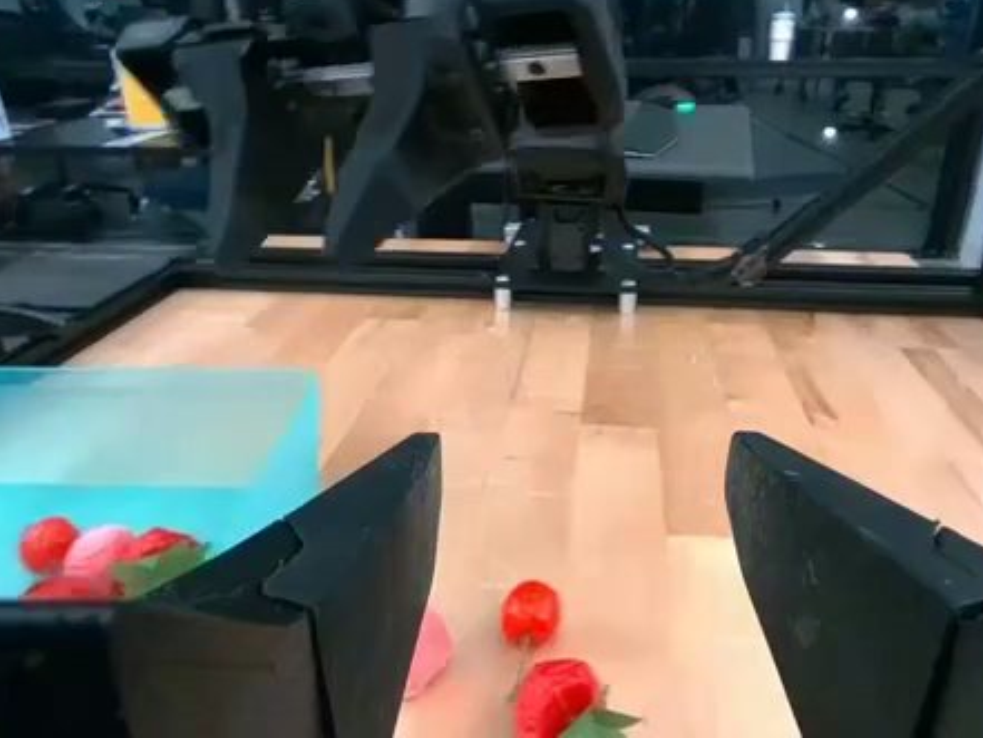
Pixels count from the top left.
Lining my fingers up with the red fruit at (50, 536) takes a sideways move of 22.4 cm left.
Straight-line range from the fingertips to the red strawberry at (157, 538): 26.1 cm.
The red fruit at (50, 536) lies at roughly 32.2 cm from the camera.
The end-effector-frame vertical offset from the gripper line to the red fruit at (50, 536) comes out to 13.6 cm down.
